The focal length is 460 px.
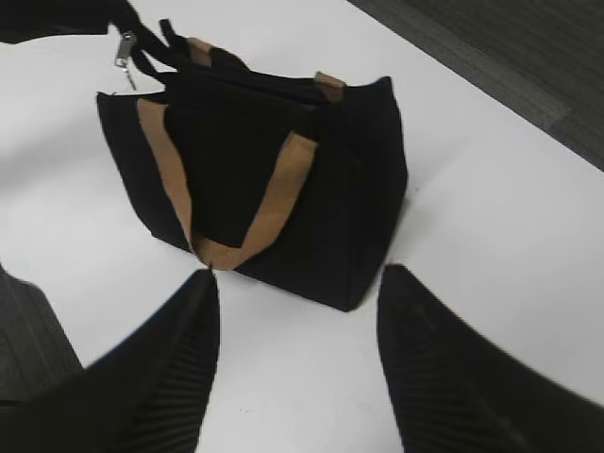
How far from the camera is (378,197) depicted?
38.9cm

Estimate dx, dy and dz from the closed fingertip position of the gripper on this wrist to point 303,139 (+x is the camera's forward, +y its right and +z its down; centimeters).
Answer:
(19.6, 0.1, -7.4)

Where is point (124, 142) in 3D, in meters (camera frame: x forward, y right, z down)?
(0.402, -0.156, -0.057)

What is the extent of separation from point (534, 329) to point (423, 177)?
200 millimetres

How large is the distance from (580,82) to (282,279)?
5.408 feet

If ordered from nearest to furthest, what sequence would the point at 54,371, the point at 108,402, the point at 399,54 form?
the point at 108,402 → the point at 399,54 → the point at 54,371

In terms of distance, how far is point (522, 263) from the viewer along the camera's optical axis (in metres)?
0.48

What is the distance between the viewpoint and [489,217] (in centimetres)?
51.2

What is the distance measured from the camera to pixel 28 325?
4.232 feet

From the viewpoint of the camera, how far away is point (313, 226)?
1.267 ft

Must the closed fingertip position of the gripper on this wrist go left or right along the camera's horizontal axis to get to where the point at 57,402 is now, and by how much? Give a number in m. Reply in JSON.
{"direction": "left", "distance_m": 0.033}

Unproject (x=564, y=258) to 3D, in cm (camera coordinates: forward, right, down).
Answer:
(47.9, 26.7, 5.0)

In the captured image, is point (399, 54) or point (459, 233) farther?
point (399, 54)

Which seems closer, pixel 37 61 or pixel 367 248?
pixel 367 248

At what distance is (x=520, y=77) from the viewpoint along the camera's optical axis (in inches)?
67.07

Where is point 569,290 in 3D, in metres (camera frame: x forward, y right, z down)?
(0.460, 0.262, 0.080)

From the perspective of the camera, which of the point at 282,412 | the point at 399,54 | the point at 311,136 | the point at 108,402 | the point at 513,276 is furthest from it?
the point at 399,54

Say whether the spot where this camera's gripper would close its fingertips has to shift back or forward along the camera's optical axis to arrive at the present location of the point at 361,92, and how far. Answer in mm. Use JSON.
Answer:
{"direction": "forward", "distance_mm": 211}

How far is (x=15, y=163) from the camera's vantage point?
2.032 ft

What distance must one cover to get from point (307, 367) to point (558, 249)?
28.6 cm

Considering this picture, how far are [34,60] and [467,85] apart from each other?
2.146ft

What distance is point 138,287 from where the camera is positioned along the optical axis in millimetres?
505

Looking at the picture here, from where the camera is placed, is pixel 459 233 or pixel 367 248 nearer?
pixel 367 248

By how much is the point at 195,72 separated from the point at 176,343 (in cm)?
29.9

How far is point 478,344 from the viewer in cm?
8.3

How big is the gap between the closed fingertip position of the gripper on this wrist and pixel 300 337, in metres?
0.35
